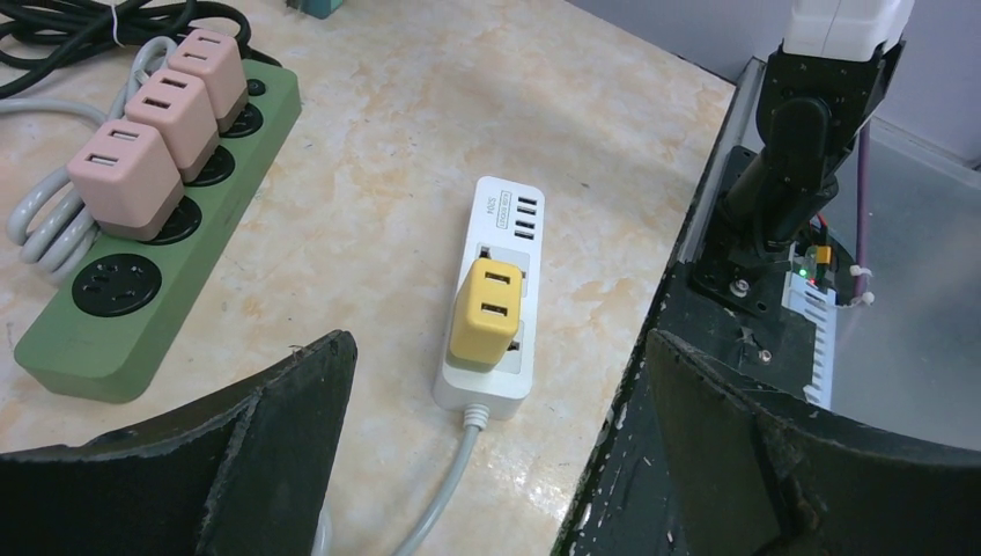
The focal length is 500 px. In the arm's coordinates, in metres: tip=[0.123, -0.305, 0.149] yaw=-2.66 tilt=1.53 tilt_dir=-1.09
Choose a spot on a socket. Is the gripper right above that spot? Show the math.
Socket: pixel (90, 356)
Where the gripper would land: (442, 476)
Gap right in the image ~ -0.165 m
Gap up in the image ~ 0.031 m
Image right, in the arm's axes = (cos(yaw), sin(yaw)) = (cos(-2.66), sin(-2.66)) = (-0.886, -0.463)
Image up, in the arm's axes = (-sin(yaw), cos(yaw)) = (0.463, -0.886)
Move = gap right * image right + gap up * image up = -0.165 * (-0.886, -0.463) + 0.031 * (0.463, -0.886) = (0.161, 0.049) m
Goal = tip + move = (0.123, -0.305) + (0.161, 0.049) = (0.284, -0.256) m
Distance to move = sqrt(0.161**2 + 0.049**2) = 0.168 m
Lined up (within 0.02 m)? 0.168 >= 0.02, so no
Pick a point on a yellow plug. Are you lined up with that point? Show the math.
Yellow plug: pixel (488, 298)
Where the gripper would land: (442, 476)
Gap right in the image ~ 0.007 m
Gap up in the image ~ 0.059 m
Image right, in the arm's axes = (cos(yaw), sin(yaw)) = (cos(-2.66), sin(-2.66)) = (-0.886, -0.463)
Image up, in the arm's axes = (-sin(yaw), cos(yaw)) = (0.463, -0.886)
Move = gap right * image right + gap up * image up = 0.007 * (-0.886, -0.463) + 0.059 * (0.463, -0.886) = (0.021, -0.056) m
Goal = tip + move = (0.123, -0.305) + (0.021, -0.056) = (0.144, -0.361) m
Distance to move = sqrt(0.021**2 + (-0.056)**2) = 0.060 m
Lined up (within 0.02 m)? 0.060 >= 0.02, so no
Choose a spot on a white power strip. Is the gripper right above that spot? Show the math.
White power strip: pixel (506, 226)
Where the gripper would land: (442, 476)
Gap right in the image ~ 0.025 m
Gap up in the image ~ 0.148 m
Image right, in the arm's axes = (cos(yaw), sin(yaw)) = (cos(-2.66), sin(-2.66)) = (-0.886, -0.463)
Image up, in the arm's axes = (-sin(yaw), cos(yaw)) = (0.463, -0.886)
Move = gap right * image right + gap up * image up = 0.025 * (-0.886, -0.463) + 0.148 * (0.463, -0.886) = (0.046, -0.143) m
Goal = tip + move = (0.123, -0.305) + (0.046, -0.143) = (0.169, -0.448) m
Distance to move = sqrt(0.046**2 + (-0.143)**2) = 0.150 m
Lined up (within 0.02 m)? 0.150 >= 0.02, so no
